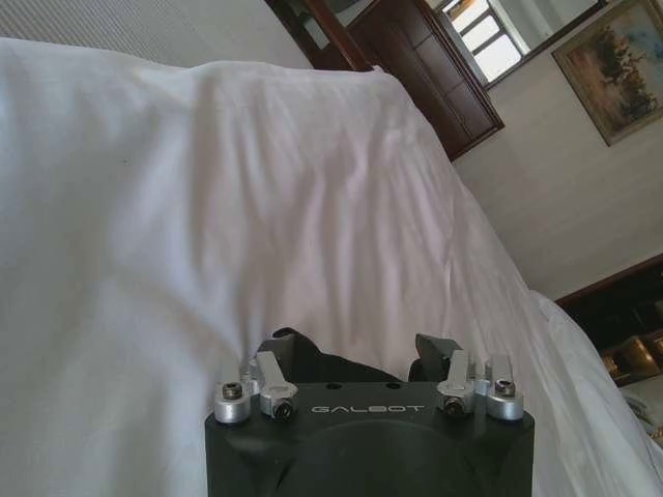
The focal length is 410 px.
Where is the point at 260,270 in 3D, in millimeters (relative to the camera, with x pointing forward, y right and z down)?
(268, -48, 11)

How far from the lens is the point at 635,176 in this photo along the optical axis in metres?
3.02

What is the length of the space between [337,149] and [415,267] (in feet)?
0.59

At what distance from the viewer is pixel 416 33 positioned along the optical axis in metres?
2.63

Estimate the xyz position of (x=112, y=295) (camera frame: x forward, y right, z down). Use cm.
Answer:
(17.6, -9.6, 1.8)

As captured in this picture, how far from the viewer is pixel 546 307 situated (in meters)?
1.51

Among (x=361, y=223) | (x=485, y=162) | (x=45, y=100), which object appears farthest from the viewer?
(x=485, y=162)

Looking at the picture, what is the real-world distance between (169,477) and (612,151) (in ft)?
11.98

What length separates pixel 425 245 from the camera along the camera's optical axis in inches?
24.07

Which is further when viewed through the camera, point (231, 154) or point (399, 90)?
point (399, 90)

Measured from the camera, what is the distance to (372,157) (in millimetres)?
630

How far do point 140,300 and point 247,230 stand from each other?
101 millimetres

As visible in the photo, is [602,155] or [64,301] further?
[602,155]

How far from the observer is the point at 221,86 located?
1.200 ft

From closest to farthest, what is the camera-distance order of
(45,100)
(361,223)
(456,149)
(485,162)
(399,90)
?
1. (45,100)
2. (361,223)
3. (399,90)
4. (456,149)
5. (485,162)

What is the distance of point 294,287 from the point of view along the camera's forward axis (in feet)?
0.97

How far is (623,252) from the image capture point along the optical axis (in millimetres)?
3235

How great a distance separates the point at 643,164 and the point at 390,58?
2029 mm

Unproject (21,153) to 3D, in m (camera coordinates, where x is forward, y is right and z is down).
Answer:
(0.167, -0.129, -0.041)

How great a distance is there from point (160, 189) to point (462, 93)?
9.336 ft

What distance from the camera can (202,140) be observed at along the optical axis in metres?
0.28

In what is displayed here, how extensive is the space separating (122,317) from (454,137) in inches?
114.64
